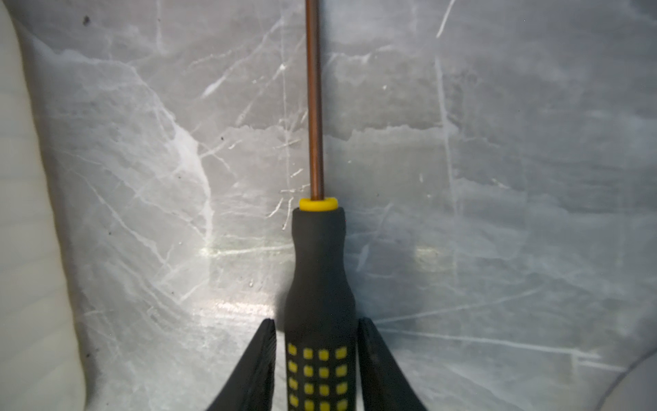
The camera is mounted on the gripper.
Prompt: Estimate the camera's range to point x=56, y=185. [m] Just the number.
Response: 0.105

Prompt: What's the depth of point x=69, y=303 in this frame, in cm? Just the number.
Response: 10.9

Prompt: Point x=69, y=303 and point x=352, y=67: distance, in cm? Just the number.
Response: 16.2

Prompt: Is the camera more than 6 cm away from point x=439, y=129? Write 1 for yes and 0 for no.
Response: 1

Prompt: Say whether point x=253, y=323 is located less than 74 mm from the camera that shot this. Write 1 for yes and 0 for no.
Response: 0

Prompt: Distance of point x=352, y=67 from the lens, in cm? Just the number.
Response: 8.3

